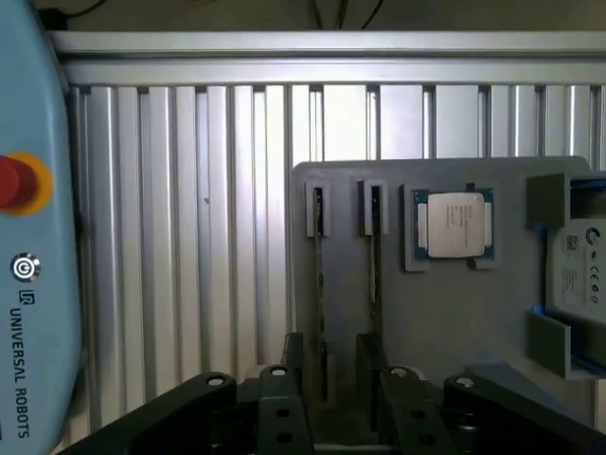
Input: The surface at 107,334 — depth?
(A) 7 inches
(B) 10 inches
Output: (B) 10 inches
Input: Tell me the distance from the viewpoint to the surface at 554,351.
(A) 6 inches
(B) 9 inches
Output: (B) 9 inches
Input: So how far away from us is the surface at 448,180 in this picture?
(A) 20 inches
(B) 77 inches
(C) 39 inches
(D) 10 inches
Output: (D) 10 inches
Input: What's the depth to the surface at 73,100?
(A) 10 inches
(B) 7 inches
Output: (A) 10 inches
Input: Please estimate how far the surface at 73,100 lies from the surface at 218,216.
(A) 9 inches
(B) 32 inches
(C) 18 inches
(D) 5 inches
Output: (D) 5 inches
Input: What distance separates the surface at 556,94 from the camera?
(A) 5 inches
(B) 22 inches
(C) 45 inches
(D) 10 inches
Output: (D) 10 inches
Input: What's the range from the camera to the surface at 572,389?
(A) 10 inches
(B) 6 inches
Output: (A) 10 inches
Input: What's the depth of the surface at 218,216 in this frame?
(A) 7 inches
(B) 16 inches
(C) 10 inches
Output: (C) 10 inches
